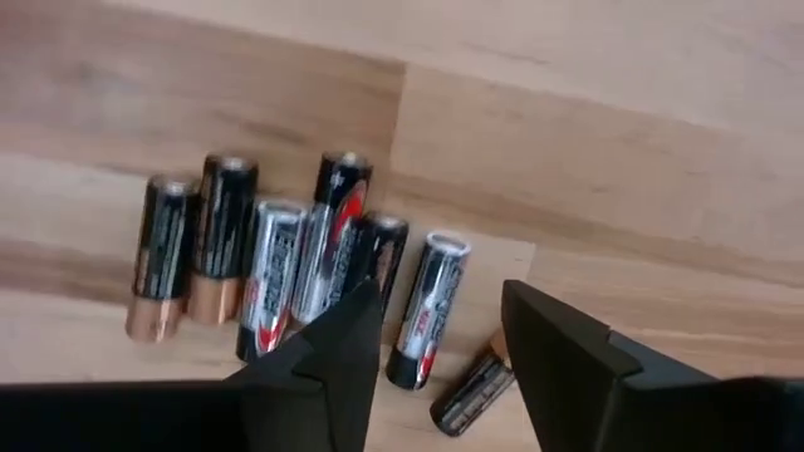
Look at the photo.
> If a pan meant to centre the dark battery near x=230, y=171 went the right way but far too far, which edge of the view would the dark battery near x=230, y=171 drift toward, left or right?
right
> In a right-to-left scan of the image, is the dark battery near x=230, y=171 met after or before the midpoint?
after
